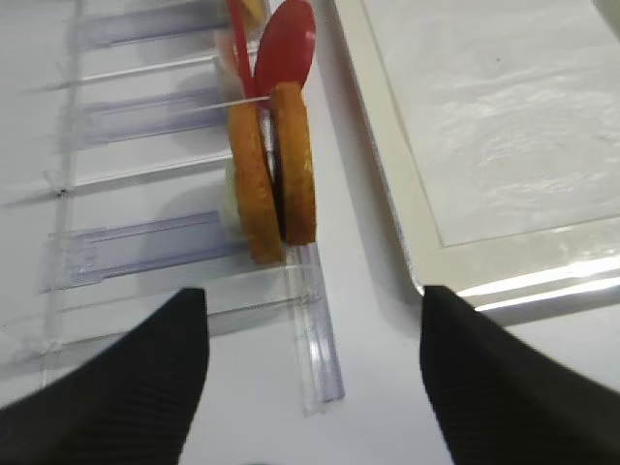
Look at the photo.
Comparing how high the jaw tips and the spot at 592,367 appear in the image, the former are higher.
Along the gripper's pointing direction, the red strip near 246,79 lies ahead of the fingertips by 23.7 cm.
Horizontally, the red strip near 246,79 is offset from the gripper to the left.
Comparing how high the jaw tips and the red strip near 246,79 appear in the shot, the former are lower.
